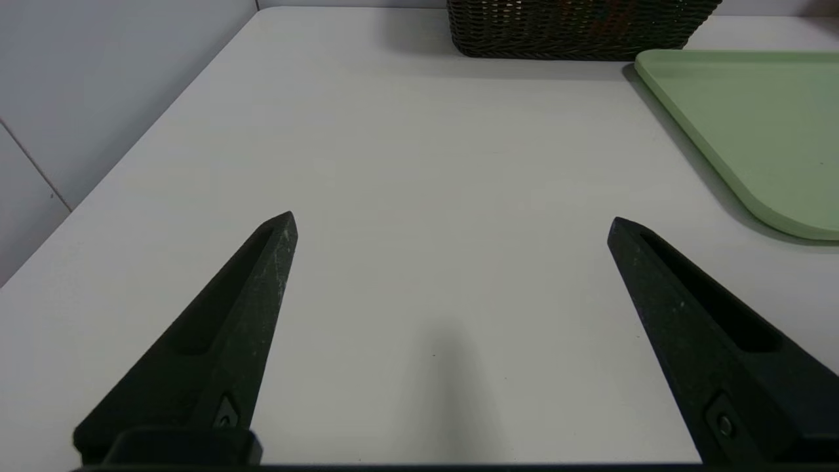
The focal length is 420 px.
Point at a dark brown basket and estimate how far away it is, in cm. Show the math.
Location: (584, 30)
Edge pixels: (451, 30), (694, 30)
Span in the image = 694 - 451 = 243 px
Actual span ≈ 23.7 cm
Depth = focal length * actual span / span in the image = 420 * 23.7 / 243 = 41.0 cm
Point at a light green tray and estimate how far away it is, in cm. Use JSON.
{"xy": [750, 102], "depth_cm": 37.3}
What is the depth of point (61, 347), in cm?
19.6
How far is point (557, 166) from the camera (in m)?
0.302
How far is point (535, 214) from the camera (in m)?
0.266
